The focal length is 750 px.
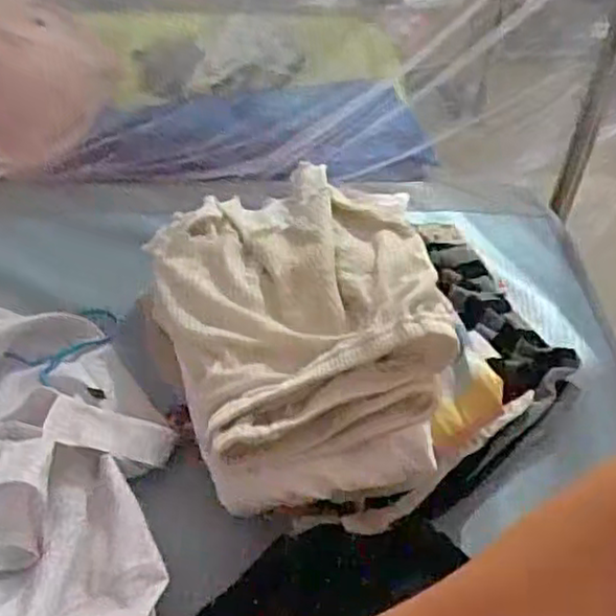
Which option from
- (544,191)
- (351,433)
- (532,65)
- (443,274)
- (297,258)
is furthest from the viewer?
(544,191)

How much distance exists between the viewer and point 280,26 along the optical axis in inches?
60.95

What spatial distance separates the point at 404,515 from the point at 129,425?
233mm

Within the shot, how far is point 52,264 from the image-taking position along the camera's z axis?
2.596ft

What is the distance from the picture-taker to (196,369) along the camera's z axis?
2.046 ft

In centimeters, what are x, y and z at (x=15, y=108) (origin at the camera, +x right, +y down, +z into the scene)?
(-42.1, -28.7, 108.3)

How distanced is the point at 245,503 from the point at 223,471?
3.5 cm

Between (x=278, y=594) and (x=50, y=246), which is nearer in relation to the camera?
(x=278, y=594)

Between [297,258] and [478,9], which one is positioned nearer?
[297,258]

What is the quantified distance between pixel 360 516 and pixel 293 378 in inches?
4.88

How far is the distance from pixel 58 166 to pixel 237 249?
390 millimetres

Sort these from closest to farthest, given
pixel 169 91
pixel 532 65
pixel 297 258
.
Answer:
pixel 297 258 < pixel 532 65 < pixel 169 91

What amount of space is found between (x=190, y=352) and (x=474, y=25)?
48.8cm

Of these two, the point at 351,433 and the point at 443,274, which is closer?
the point at 351,433

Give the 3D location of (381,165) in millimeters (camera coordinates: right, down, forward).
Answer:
(96, -187, 995)

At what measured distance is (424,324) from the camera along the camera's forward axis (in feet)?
1.74

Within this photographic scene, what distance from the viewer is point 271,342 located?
59.0 cm

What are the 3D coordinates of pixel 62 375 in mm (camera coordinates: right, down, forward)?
(-221, 61, 672)

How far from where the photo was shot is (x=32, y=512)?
20.80 inches

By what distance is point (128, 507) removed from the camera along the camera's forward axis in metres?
0.56

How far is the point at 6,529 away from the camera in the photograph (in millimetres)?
531

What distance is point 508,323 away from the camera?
690 millimetres

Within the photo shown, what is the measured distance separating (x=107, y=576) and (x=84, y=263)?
1.215 ft
